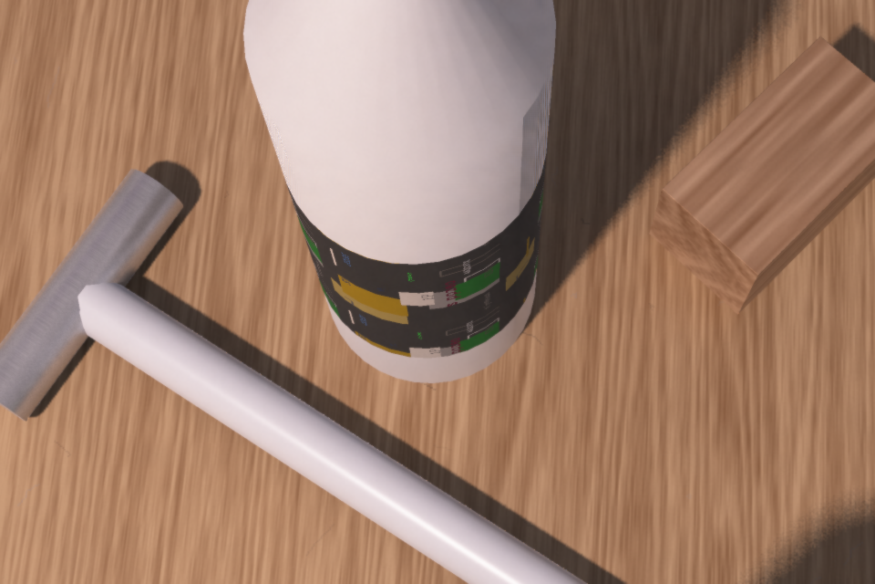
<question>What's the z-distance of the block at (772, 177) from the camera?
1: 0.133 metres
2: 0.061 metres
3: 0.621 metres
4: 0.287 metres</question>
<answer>3</answer>
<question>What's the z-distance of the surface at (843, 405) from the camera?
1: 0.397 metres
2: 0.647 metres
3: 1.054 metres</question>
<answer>2</answer>
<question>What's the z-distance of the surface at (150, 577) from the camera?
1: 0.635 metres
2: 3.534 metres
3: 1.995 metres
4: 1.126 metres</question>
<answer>1</answer>
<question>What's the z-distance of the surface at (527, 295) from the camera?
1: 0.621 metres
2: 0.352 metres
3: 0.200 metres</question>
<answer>1</answer>
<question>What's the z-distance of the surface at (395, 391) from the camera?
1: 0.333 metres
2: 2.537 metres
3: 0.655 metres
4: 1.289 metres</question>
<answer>3</answer>
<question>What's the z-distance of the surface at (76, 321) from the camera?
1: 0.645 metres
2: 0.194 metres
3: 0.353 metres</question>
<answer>1</answer>
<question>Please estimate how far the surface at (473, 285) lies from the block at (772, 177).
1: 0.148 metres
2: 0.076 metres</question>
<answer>1</answer>
